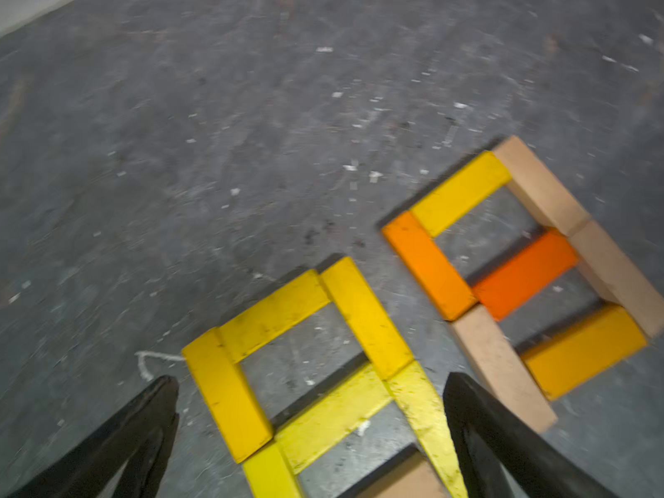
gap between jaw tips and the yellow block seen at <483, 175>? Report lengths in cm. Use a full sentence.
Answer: The yellow block seen at <483, 175> sits 23.6 cm from the gripper's fingertips.
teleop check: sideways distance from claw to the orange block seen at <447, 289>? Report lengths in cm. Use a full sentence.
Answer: Relative to the jaws, the side-to-side position of the orange block seen at <447, 289> is 11.0 cm to the right.
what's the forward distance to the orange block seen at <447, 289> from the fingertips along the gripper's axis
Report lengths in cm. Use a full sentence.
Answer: The forward offset of the orange block seen at <447, 289> from the gripper's fingertips along the gripper's axis is 12.2 cm.
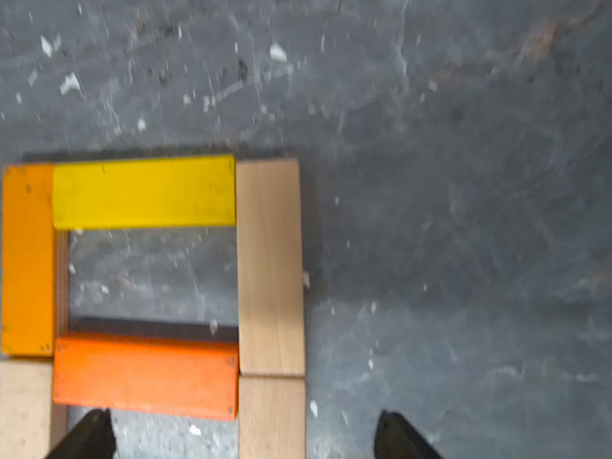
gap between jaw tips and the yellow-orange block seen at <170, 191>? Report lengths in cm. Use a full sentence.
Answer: The yellow-orange block seen at <170, 191> sits 10.9 cm from the gripper's fingertips.
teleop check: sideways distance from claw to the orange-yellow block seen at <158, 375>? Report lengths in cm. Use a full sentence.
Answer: Relative to the jaws, the side-to-side position of the orange-yellow block seen at <158, 375> is 4.3 cm to the left.
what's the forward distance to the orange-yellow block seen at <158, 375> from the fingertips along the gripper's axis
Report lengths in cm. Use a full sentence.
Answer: The forward offset of the orange-yellow block seen at <158, 375> from the gripper's fingertips along the gripper's axis is 6.2 cm.
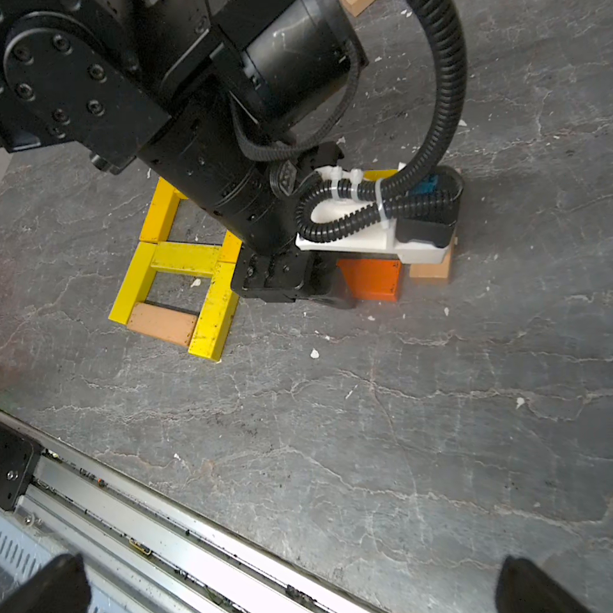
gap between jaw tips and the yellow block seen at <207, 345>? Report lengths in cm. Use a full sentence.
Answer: The yellow block seen at <207, 345> sits 32.1 cm from the gripper's fingertips.
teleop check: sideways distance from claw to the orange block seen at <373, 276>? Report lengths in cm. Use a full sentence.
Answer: Relative to the jaws, the side-to-side position of the orange block seen at <373, 276> is 5.8 cm to the right.
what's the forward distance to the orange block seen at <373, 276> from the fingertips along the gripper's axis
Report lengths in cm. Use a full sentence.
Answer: The forward offset of the orange block seen at <373, 276> from the gripper's fingertips along the gripper's axis is 26.9 cm.
